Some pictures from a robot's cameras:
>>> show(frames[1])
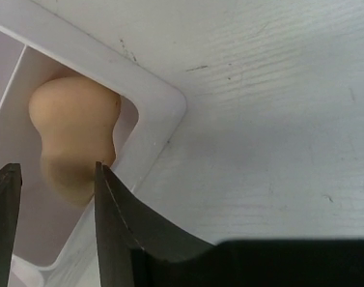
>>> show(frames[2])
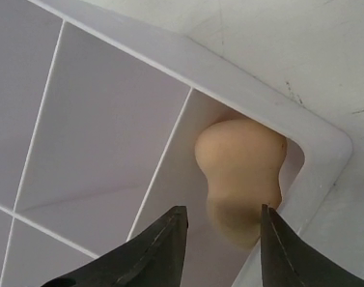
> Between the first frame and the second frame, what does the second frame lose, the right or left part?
right
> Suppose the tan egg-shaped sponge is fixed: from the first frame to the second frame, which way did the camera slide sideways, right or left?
left
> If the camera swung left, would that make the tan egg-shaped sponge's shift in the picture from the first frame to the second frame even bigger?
yes
